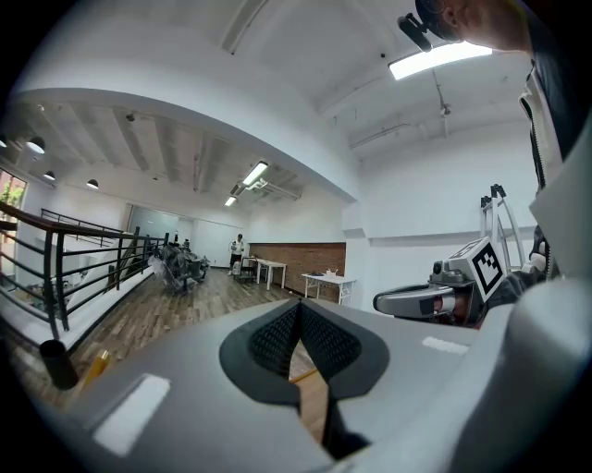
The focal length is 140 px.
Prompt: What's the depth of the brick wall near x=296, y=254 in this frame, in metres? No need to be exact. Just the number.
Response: 3.9

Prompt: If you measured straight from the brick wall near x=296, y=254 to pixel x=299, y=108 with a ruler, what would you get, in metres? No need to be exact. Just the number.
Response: 3.3

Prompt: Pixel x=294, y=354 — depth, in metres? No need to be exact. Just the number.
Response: 1.2

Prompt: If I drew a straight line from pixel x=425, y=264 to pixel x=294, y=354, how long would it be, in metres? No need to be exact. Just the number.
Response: 2.1

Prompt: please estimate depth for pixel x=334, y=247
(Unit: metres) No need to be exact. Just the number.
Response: 3.0

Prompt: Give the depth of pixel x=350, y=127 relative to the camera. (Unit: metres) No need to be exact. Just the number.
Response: 2.0

